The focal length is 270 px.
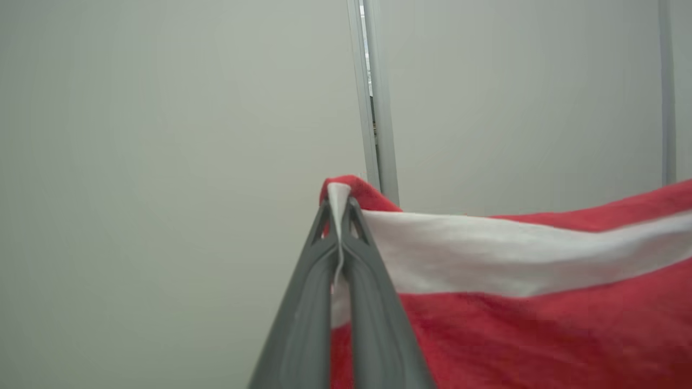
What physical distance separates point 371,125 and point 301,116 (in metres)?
0.150

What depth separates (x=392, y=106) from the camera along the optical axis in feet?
1.922

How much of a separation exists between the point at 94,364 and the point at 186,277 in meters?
0.263

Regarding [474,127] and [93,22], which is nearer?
[93,22]

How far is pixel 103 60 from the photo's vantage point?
1.410ft

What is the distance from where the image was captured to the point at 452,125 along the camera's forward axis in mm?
621

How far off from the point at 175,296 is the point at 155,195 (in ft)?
0.690

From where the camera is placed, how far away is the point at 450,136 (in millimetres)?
625

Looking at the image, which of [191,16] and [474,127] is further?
[474,127]

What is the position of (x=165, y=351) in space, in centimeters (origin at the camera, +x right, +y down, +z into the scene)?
(-37.7, 34.5, 54.3)

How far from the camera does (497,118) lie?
636 mm

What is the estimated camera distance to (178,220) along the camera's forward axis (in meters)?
0.522

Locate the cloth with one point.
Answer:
(518, 302)

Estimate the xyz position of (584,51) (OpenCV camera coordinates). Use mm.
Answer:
(608, -348, 637)

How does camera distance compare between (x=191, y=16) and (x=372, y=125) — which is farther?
(x=372, y=125)

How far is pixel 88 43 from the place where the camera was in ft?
1.377

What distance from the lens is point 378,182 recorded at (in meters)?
0.599

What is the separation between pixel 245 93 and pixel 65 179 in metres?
0.351
